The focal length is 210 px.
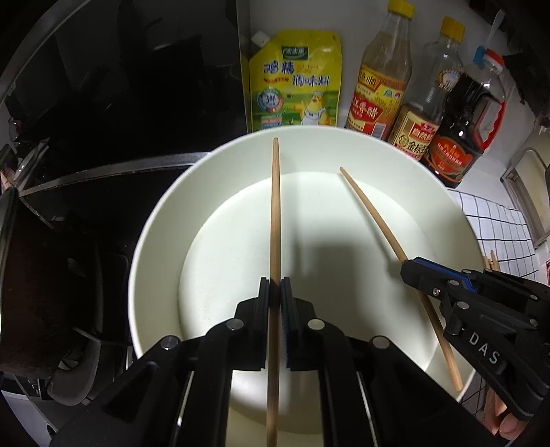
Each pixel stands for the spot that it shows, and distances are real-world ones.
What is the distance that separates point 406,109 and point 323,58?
130 millimetres

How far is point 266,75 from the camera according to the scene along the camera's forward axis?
0.728 ft

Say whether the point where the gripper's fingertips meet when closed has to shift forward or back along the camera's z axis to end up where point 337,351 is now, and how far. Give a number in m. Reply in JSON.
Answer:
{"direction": "back", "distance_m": 0.069}

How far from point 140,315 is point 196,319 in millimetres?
55

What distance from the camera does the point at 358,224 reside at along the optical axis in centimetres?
20.2

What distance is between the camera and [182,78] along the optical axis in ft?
0.57

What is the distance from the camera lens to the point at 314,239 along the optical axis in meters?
0.19

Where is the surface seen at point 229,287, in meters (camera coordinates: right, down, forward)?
(-0.038, 0.048, 0.170)

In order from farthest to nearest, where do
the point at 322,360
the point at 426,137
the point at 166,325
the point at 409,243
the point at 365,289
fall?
the point at 426,137, the point at 409,243, the point at 365,289, the point at 166,325, the point at 322,360

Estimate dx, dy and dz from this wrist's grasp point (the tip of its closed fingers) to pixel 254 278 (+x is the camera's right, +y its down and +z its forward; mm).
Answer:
(-17, 5, 44)

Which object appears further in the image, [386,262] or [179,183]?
[386,262]

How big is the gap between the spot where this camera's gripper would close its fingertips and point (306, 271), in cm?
5.5

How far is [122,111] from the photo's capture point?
19.7 cm

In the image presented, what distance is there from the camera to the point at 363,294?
16.8 centimetres

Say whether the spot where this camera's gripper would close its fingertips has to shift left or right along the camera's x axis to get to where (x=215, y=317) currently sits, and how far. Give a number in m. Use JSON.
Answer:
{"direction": "left", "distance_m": 0.048}

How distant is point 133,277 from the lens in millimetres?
115

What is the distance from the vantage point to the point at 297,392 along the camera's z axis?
0.416ft

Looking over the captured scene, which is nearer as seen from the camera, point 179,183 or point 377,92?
point 179,183

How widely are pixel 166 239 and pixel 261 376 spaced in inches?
5.18

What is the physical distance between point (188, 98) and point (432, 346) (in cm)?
37.5

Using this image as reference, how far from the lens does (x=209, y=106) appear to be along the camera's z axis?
21.1 centimetres

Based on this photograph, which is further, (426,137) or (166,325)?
(426,137)

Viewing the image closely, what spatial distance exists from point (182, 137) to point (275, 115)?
0.433 ft

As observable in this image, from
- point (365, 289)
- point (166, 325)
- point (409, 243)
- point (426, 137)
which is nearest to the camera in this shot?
point (166, 325)

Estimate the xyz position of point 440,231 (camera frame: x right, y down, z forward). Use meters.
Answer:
(0.176, 0.000, 0.173)

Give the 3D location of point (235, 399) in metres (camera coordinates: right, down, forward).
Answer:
(-0.031, 0.131, 0.124)

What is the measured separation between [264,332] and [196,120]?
253 millimetres
